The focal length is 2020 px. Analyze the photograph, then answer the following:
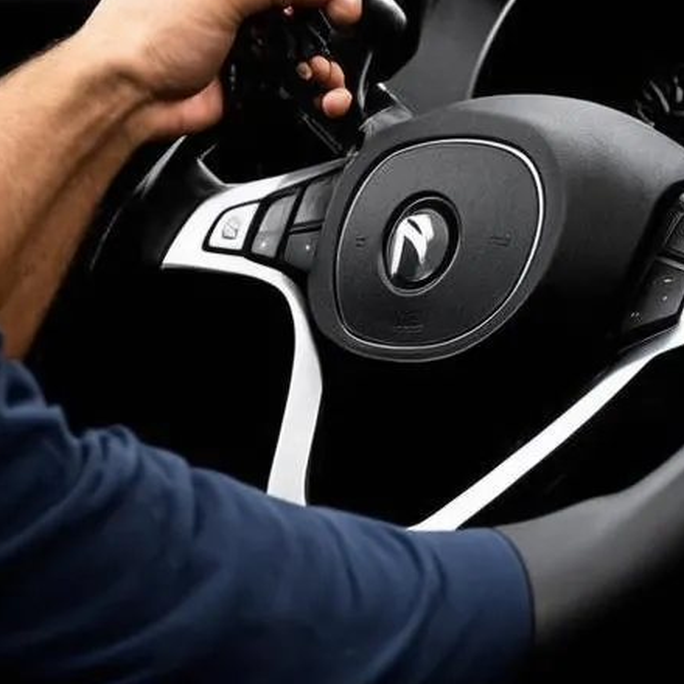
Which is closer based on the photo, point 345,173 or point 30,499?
point 30,499

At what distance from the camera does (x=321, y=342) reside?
1254 mm

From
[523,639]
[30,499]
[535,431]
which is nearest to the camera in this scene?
[30,499]

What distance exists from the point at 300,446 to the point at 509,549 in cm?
33

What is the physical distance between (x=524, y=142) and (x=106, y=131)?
28 cm

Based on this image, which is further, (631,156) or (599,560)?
(631,156)

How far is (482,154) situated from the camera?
122cm

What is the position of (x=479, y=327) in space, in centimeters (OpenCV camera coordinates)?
(8, -1, 118)

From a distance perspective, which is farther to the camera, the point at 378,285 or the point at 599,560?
the point at 378,285

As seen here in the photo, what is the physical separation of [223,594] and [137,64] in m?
0.57

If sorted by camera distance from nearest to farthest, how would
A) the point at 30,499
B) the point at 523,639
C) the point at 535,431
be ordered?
the point at 30,499 < the point at 523,639 < the point at 535,431

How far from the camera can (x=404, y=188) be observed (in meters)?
1.24

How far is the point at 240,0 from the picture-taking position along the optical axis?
4.25ft

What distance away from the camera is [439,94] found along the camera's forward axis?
1608mm

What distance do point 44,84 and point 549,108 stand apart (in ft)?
1.06

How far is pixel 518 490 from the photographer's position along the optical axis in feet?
3.68

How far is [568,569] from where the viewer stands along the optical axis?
3.07 feet

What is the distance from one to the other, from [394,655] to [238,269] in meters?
0.52

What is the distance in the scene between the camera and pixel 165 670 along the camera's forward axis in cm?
80

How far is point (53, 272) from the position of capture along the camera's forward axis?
134cm

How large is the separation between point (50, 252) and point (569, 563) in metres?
0.52

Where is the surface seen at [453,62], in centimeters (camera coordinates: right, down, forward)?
(9, -22, 162)

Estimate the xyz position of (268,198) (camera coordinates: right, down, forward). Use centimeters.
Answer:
(-5, -10, 134)
